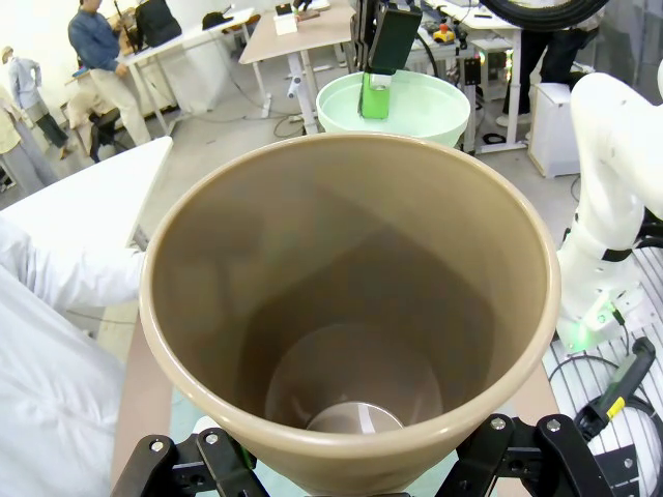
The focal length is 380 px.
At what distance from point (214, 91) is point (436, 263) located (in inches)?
163.34

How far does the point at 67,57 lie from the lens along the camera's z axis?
3.639 metres

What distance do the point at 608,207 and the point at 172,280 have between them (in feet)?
1.770

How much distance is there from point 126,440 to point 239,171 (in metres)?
0.511

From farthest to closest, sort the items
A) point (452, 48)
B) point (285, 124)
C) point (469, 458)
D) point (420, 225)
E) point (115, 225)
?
point (285, 124) > point (452, 48) > point (115, 225) > point (420, 225) > point (469, 458)

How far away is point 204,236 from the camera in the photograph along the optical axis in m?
0.104

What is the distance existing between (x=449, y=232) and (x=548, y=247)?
42mm

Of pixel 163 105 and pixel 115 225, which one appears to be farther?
pixel 163 105

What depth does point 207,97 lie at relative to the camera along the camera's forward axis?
3543 mm

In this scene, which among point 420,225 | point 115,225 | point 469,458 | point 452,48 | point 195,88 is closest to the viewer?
point 469,458

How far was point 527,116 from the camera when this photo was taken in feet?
7.621

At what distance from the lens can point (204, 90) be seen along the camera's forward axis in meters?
3.479

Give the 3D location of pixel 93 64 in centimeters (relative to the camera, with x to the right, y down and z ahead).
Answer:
(-194.0, -155.7, 237.3)

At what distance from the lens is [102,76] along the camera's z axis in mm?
2597

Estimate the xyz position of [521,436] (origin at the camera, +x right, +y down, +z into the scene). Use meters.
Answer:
(0.055, 0.052, 0.089)

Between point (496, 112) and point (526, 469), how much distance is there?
2.942 metres

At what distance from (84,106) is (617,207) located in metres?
4.175

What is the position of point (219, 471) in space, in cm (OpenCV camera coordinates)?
(-2.9, 5.6, 8.4)

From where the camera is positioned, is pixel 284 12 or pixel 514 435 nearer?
pixel 514 435

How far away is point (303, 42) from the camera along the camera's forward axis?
1.595m

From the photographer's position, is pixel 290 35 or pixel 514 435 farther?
pixel 290 35

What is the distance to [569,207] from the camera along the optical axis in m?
1.764

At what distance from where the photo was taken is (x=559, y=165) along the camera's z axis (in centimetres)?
184.3
